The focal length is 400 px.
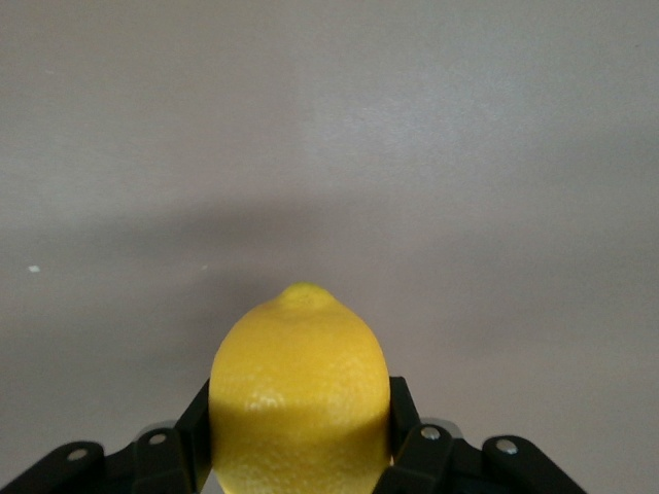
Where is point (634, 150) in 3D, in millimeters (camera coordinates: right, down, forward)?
(204, -66, 266)

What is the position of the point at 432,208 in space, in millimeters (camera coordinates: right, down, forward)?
(69, -27, 272)

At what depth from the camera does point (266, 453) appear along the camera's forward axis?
11.4cm

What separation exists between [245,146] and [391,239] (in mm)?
116

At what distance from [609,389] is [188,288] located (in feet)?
1.059

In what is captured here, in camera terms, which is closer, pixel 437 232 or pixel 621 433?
pixel 437 232

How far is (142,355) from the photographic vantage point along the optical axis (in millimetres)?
290

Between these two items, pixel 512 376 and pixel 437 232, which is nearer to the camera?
pixel 437 232

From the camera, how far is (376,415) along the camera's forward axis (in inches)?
4.89

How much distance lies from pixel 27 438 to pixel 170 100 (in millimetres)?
278

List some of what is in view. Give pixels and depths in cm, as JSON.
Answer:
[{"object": "lemon", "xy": [301, 395], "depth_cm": 11.5}]

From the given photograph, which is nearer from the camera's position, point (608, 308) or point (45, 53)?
point (45, 53)

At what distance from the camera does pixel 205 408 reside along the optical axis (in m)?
0.134

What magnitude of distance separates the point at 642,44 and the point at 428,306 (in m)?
0.217

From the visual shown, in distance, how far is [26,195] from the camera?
0.266 m

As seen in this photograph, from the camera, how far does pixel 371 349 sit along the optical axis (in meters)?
0.135

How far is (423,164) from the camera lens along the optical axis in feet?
0.873

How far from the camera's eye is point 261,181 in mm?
267
